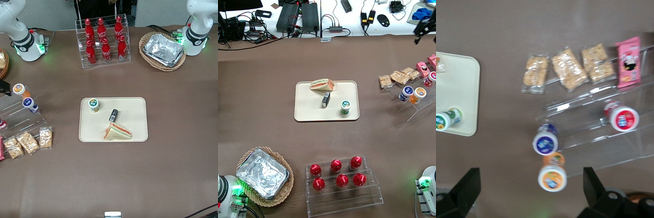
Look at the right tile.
**How much should the end effector move right or left, up or down, and forward or back to get to the orange-lidded jar at column 552, row 176? In cm, please.**
2.5 cm right, then 11.0 cm down, then 18.9 cm forward.

